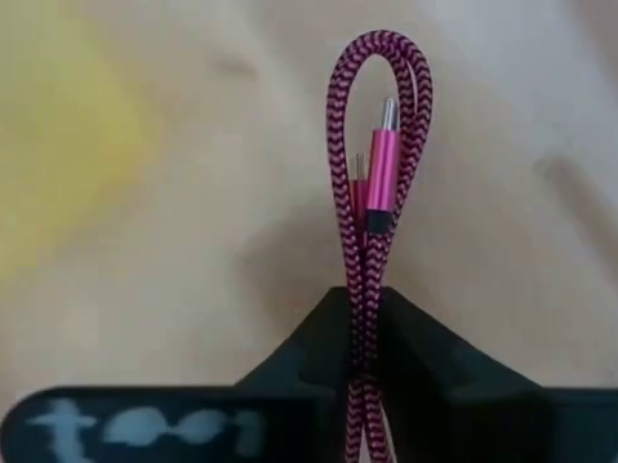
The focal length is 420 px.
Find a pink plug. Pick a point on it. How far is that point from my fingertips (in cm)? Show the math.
Where the fingertips would meet: pixel (367, 308), depth ≈ 11.0 cm
Pink plug: pixel (386, 134), depth ≈ 9.2 cm
Forward = object depth − fingertip depth = 9.2 − 11.0 = -1.8 cm
Right of the fingertips ≈ 0.3 cm
Down from the fingertips ≈ -4.1 cm
Straight-line distance = √(forward² + right² + down²) = √((-1.8)² + 0.3² + (-4.1)²) = 4.5 cm
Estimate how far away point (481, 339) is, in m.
0.118
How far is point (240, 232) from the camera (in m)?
0.130
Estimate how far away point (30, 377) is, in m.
0.140
